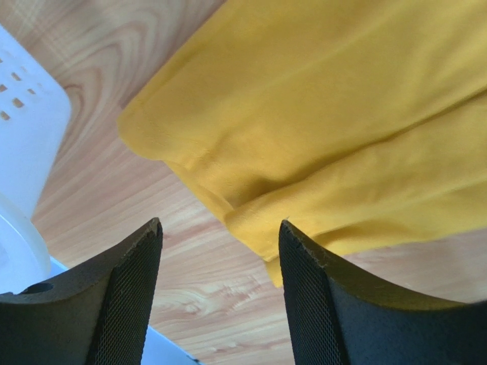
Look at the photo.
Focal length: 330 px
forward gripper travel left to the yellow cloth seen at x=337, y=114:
5.9 centimetres.
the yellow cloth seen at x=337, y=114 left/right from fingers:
Right by 6.1 centimetres.
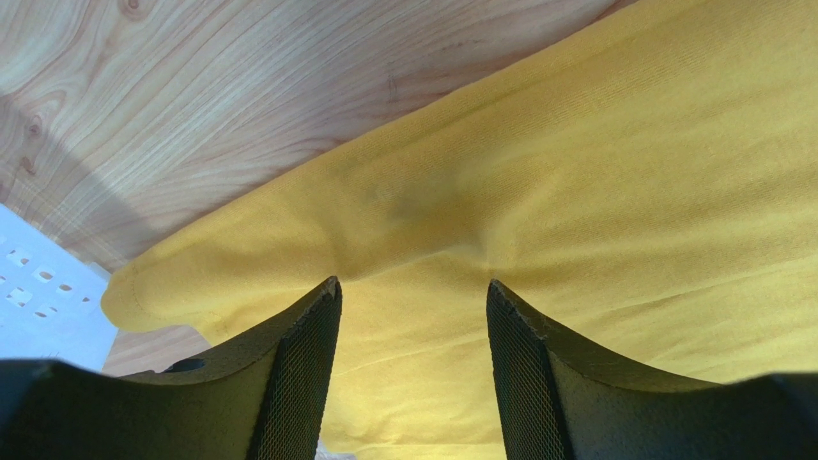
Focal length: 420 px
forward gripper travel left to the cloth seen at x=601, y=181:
1.0 centimetres.
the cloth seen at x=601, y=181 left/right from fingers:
Right by 5.6 centimetres.
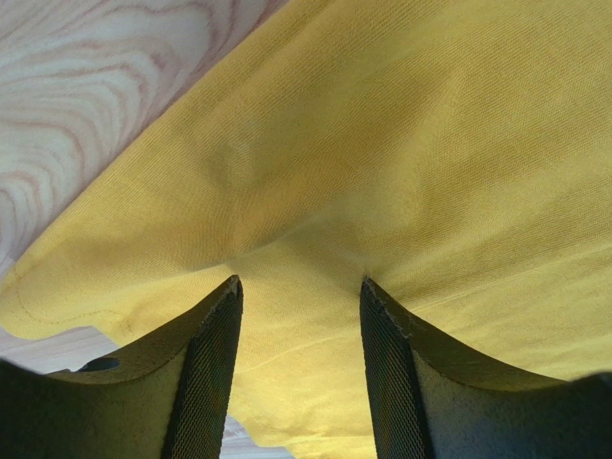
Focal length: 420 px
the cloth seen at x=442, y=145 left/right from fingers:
Right by 3.6 centimetres.
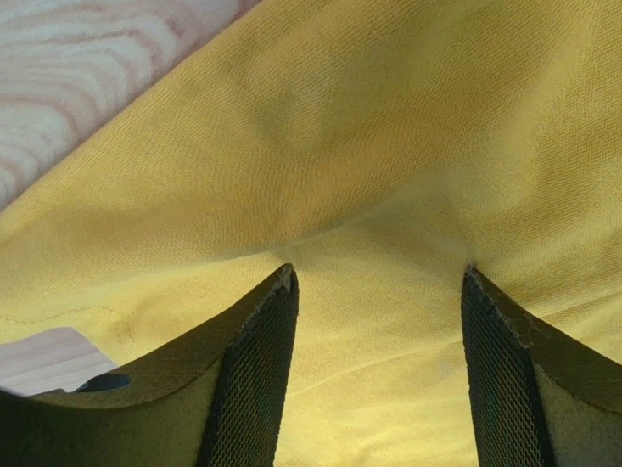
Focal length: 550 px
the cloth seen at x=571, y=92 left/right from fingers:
Right by 3.8 centimetres.
